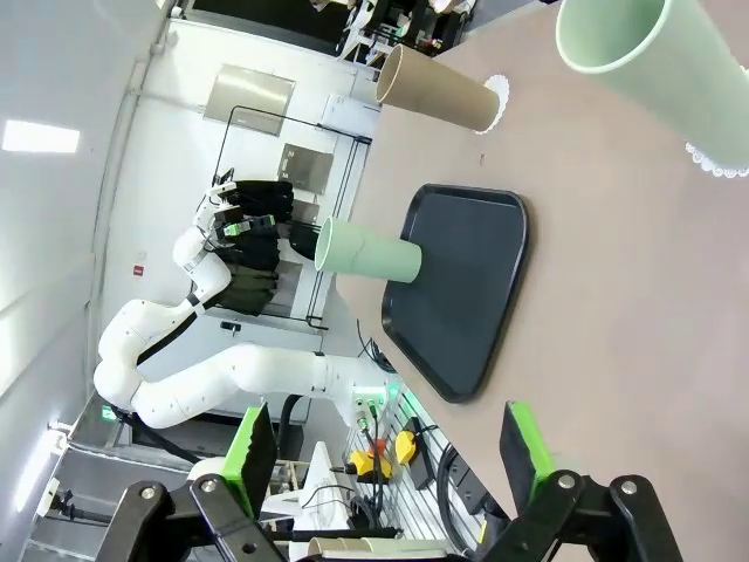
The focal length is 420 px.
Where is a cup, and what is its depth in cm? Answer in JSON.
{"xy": [349, 248], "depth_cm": 62.2}
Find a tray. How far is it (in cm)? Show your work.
Pixel: (446, 319)
Edges: (427, 377), (480, 188)
Span in the image = √((480 − 427)² + (377 − 188)²) = 196 px
Real span ≈ 26.5 cm
Depth = focal length × real span / span in the image = 420 × 26.5 / 196 = 56.8 cm
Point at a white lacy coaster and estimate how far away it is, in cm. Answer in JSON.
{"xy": [497, 82], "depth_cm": 54.5}
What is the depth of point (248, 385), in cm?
86.4
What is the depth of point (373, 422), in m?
0.990
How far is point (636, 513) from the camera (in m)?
0.076
